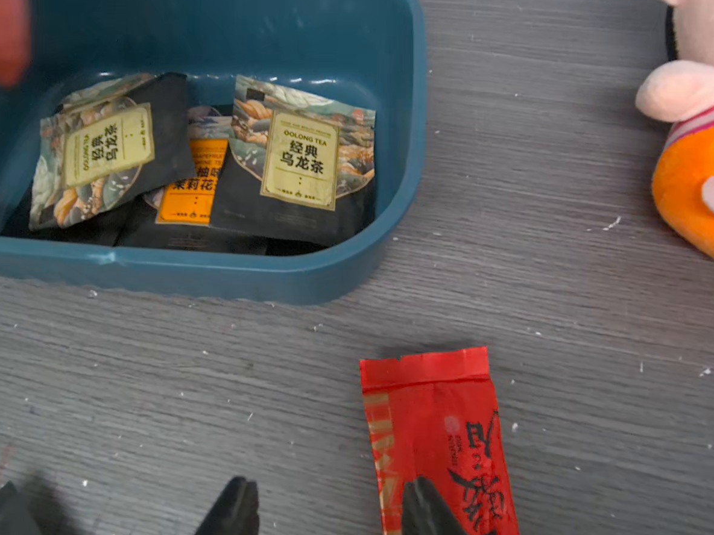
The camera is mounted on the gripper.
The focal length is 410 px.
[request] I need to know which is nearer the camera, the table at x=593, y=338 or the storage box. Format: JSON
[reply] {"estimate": "table"}
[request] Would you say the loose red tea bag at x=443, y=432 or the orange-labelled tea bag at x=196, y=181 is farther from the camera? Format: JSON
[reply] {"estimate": "orange-labelled tea bag"}
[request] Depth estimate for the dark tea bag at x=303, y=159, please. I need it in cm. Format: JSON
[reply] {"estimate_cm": 20}
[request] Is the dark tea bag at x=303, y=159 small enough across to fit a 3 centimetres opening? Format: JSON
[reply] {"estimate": false}
